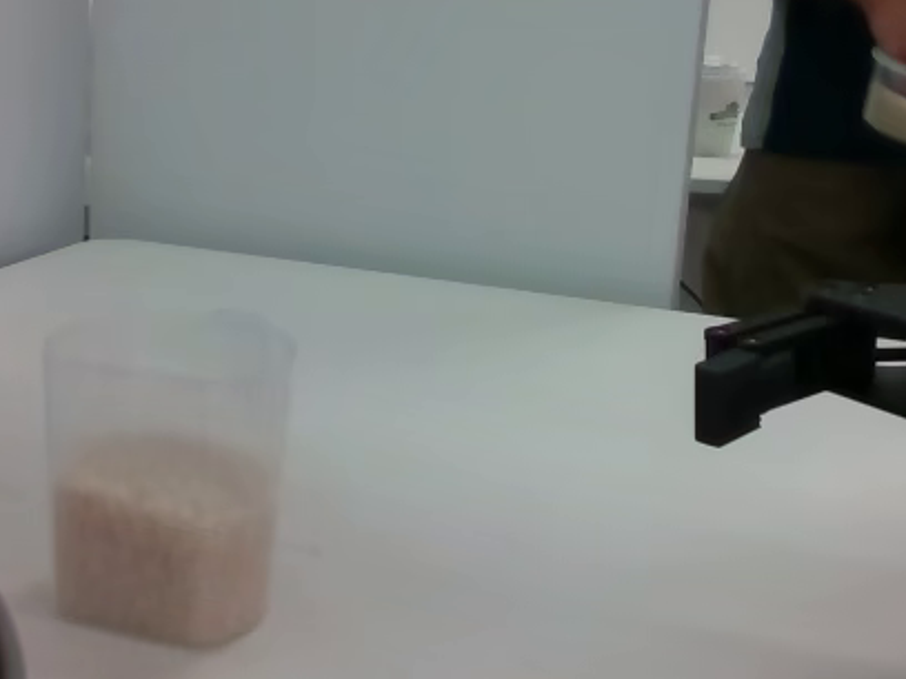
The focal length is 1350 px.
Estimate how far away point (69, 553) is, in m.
0.38
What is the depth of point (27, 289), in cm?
74.6
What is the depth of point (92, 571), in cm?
37.4
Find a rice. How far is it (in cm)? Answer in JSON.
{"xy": [165, 533], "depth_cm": 36.2}
